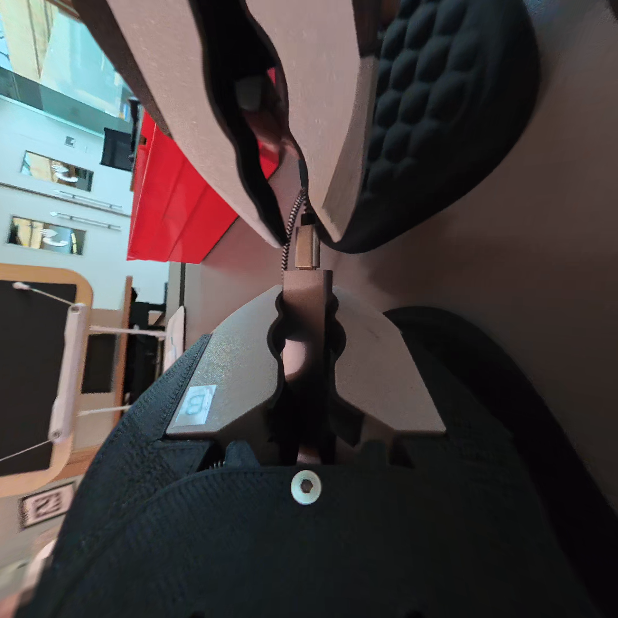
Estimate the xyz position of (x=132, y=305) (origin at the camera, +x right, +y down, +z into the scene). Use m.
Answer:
(-1.096, -0.021, 1.607)

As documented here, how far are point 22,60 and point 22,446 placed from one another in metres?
6.03

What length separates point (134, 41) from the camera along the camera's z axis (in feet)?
0.26

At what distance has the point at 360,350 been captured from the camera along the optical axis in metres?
0.09

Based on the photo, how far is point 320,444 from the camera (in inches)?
4.39

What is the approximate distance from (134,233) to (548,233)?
38.6 centimetres

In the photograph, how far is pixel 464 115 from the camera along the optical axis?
10.0 centimetres

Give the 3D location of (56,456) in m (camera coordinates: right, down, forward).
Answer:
(-0.376, 0.220, 0.385)

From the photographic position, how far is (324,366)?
0.11m

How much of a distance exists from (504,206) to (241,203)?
10.3 cm

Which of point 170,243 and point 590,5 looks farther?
point 170,243

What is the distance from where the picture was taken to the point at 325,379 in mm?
109

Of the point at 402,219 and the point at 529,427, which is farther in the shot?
the point at 402,219

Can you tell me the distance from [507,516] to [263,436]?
5.5 centimetres

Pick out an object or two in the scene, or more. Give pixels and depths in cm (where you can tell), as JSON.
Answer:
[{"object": "metallic usb-c plug", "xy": [306, 249], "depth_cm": 10.7}, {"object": "cable", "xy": [294, 214]}, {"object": "grey hub", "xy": [306, 301], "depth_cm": 10.8}]

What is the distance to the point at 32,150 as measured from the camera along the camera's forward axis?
3878mm

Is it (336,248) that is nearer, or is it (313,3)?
(313,3)

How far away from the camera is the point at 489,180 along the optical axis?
10.6 centimetres
